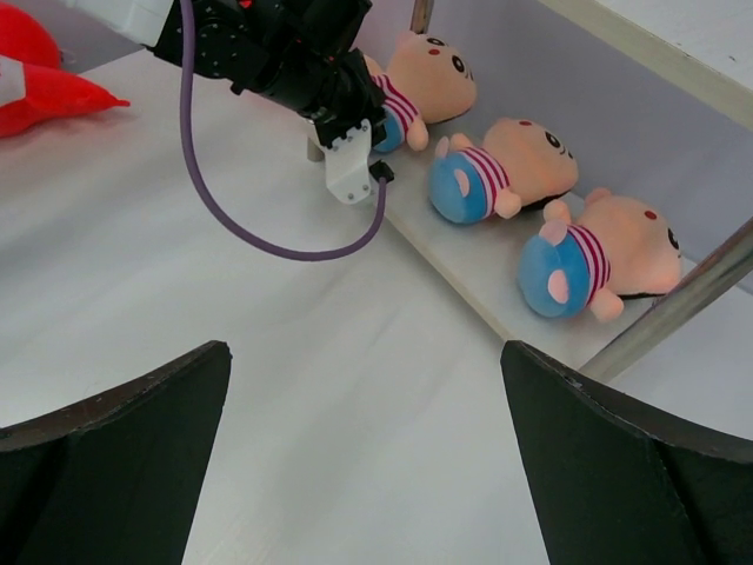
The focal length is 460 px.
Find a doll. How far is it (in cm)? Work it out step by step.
Position in the image: (521, 167)
Edge pixels: (429, 194), (566, 148)
Apparent span = sqrt((566 - 429)^2 + (194 - 148)^2) = 145 px
Actual span: about 15.7 cm
Distance = focal length * actual span / apparent span = 460 * 15.7 / 145 = 49.8 cm
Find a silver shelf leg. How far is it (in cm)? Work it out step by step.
Position in the image: (722, 270)
Edge pixels: (667, 296), (688, 320)
Apparent span = sqrt((688 - 667)^2 + (320 - 296)^2) = 32 px
Actual span: about 2.1 cm
Distance = focal length * actual span / apparent span = 460 * 2.1 / 32 = 30.2 cm
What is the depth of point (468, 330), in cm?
53.4
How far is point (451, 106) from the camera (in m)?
0.574
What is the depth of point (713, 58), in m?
0.240
